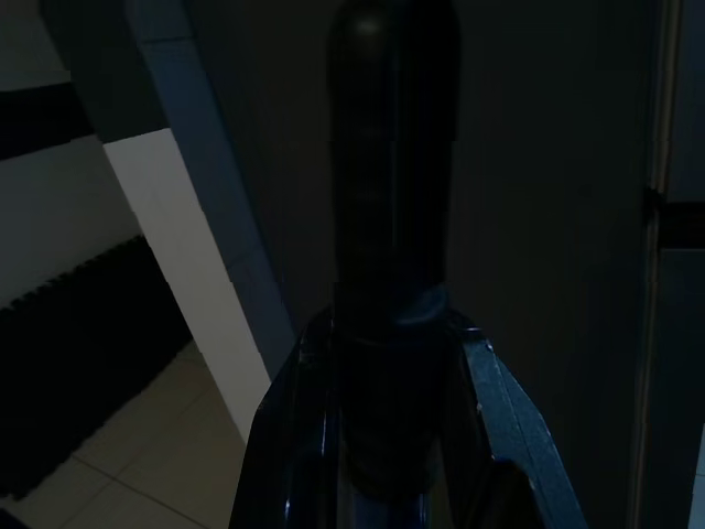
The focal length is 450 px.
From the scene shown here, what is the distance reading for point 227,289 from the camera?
1.801 ft

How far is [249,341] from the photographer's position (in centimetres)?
58.4

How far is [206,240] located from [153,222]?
8.7cm

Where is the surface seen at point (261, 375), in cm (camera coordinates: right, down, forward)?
(-13.1, 15.8, 61.7)

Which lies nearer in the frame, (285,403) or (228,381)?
(285,403)

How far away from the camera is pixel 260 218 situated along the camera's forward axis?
55.0 centimetres

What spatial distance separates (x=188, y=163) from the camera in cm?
48.4

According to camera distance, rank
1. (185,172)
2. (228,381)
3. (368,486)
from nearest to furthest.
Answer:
(368,486), (185,172), (228,381)

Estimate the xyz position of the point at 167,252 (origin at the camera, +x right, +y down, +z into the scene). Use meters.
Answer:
(-0.242, -0.012, 0.570)

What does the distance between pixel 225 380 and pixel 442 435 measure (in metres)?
0.646

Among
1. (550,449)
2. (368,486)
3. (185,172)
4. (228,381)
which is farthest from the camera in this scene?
(228,381)

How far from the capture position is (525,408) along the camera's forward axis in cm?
6.9

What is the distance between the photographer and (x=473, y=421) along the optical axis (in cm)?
6.9

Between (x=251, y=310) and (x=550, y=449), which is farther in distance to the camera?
(x=251, y=310)

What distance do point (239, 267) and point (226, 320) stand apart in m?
0.086

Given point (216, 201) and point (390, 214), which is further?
point (216, 201)

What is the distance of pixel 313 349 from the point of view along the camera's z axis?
0.079m

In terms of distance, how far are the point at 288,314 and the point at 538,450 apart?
55.8 cm

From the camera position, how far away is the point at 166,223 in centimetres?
54.1

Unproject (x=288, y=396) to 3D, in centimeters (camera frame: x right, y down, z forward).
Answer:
(-1.1, 2.1, 7.1)

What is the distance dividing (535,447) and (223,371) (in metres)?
0.656

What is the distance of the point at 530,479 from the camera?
0.200 ft
